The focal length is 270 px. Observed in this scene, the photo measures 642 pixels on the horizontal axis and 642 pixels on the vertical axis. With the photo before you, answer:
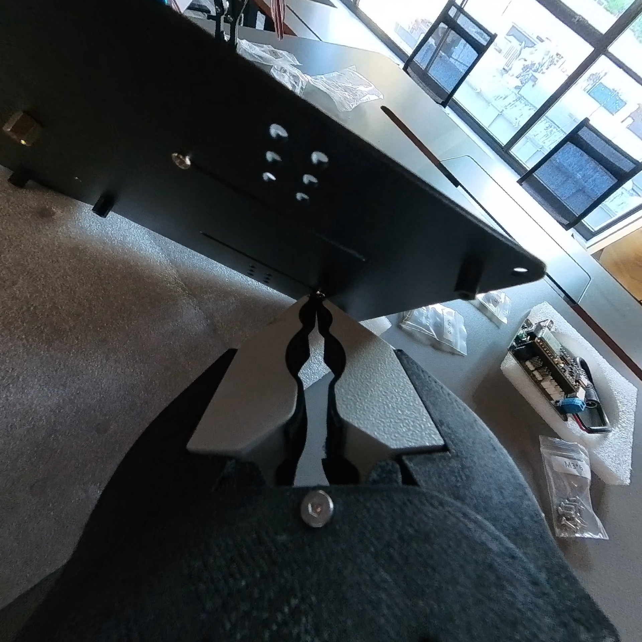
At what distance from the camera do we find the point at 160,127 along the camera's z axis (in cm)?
6.8

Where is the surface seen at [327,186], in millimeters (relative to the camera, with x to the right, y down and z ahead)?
(2, -33, 67)

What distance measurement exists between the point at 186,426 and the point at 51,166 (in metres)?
0.137

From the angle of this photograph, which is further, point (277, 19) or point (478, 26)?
point (478, 26)

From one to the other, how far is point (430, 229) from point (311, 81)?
37.7 centimetres

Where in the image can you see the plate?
[226, 145]

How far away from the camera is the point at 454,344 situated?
0.218m

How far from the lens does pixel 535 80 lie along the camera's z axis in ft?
7.838

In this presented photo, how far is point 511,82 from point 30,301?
12.321 ft

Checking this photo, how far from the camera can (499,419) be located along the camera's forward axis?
7.96 inches

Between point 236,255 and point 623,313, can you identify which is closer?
point 236,255

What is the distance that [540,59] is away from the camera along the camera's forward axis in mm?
2312

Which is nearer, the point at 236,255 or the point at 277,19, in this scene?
the point at 236,255

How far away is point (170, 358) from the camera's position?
0.137m

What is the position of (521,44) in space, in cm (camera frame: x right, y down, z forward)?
(175.3, -241.7, 235.9)

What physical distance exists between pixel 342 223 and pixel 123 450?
0.129 metres

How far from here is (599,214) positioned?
2451 millimetres

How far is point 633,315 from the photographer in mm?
375
